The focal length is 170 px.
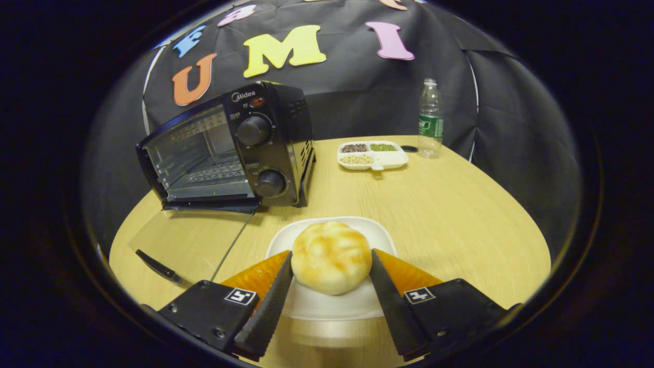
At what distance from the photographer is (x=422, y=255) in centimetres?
13.8

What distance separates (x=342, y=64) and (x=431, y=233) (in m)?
0.669

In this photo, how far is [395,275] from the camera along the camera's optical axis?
90 mm

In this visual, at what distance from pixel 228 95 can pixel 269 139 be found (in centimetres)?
8.0

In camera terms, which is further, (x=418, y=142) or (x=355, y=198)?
(x=418, y=142)

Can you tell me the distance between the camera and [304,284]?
0.361 ft

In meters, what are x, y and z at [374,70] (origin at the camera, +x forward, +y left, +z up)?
(0.474, -0.177, 0.502)

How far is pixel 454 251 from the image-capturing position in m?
0.128

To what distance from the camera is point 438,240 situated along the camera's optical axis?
149mm

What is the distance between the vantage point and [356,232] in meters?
0.138

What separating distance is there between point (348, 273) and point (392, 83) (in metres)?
0.699

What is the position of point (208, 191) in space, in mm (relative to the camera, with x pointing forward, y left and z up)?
(245, 216, -14)

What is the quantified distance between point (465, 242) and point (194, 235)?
399 mm

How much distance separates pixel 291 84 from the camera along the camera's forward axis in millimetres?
523

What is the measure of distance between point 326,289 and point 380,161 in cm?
27.8

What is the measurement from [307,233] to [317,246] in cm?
2.1

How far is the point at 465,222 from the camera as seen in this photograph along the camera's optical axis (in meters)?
0.158

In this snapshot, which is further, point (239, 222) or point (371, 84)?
point (371, 84)

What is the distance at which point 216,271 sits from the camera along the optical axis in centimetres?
14.1

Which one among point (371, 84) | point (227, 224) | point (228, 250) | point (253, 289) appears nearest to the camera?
point (253, 289)

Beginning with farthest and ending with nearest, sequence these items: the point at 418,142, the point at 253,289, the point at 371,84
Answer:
the point at 371,84
the point at 418,142
the point at 253,289

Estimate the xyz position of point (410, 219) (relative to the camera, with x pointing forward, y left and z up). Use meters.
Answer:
(0.189, -0.108, -0.051)

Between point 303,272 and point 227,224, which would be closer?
point 303,272
